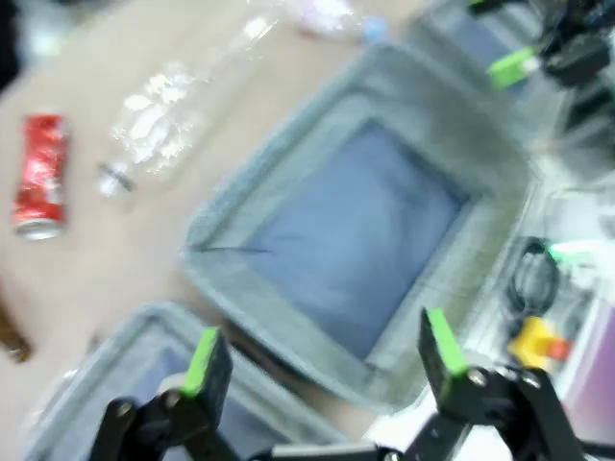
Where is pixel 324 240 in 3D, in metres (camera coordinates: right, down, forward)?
(0.017, 0.005, 0.343)

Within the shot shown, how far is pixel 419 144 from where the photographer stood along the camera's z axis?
1.255 ft

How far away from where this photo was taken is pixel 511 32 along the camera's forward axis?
0.467 metres

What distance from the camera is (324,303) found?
1.080 ft

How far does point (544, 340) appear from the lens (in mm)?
473

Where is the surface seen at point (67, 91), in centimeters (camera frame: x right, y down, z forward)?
(-28.3, -17.0, 31.7)

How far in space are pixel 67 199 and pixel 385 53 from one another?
35.6 centimetres

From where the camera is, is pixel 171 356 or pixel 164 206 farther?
pixel 164 206

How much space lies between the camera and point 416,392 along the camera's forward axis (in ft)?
0.772

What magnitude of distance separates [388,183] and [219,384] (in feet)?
0.994

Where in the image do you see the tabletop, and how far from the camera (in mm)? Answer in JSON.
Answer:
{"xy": [107, 279], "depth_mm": 292}

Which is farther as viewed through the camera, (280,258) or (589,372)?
(589,372)

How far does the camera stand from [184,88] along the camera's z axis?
0.349 metres

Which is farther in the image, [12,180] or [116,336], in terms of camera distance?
[12,180]

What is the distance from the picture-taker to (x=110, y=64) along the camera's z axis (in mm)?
336

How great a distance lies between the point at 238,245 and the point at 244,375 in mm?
121

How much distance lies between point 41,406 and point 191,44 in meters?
0.438

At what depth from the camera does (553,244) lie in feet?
1.870
